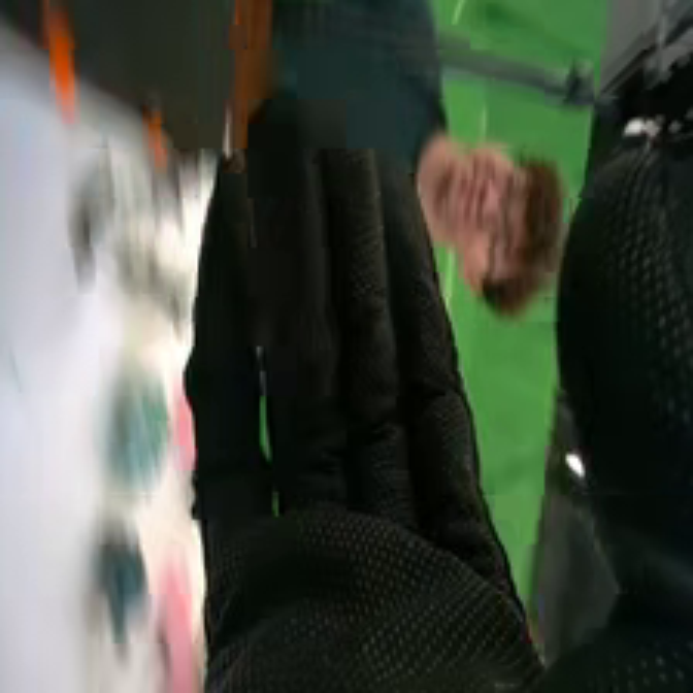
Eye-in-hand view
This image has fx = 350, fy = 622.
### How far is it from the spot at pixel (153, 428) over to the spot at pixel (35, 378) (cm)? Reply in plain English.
The actual distance between the spot at pixel (153, 428) and the spot at pixel (35, 378) is close to 11.6 cm.

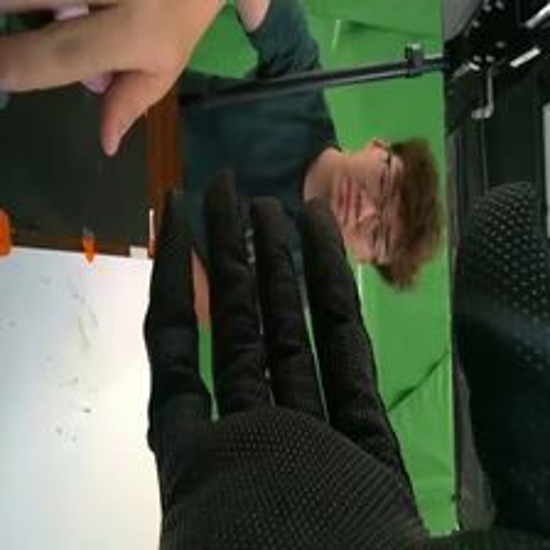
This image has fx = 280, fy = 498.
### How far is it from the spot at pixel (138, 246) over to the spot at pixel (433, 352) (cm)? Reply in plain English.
The actual distance between the spot at pixel (138, 246) and the spot at pixel (433, 352) is close to 144.3 cm.

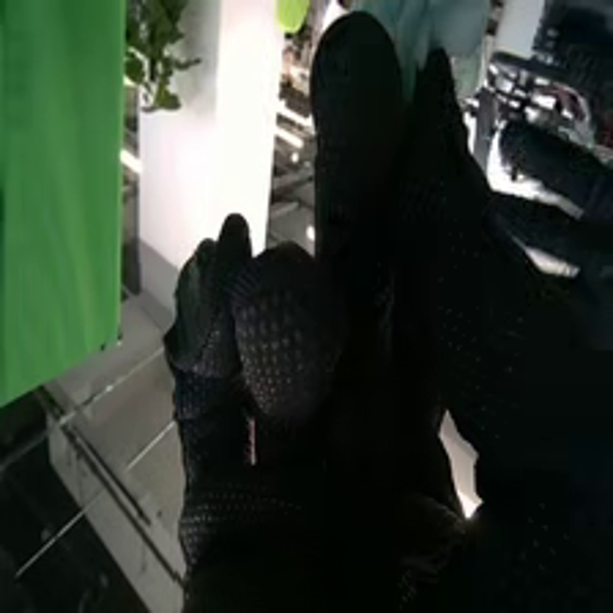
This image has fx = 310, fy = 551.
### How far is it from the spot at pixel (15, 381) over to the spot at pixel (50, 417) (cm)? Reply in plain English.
The actual distance between the spot at pixel (15, 381) and the spot at pixel (50, 417) is close to 140.9 cm.

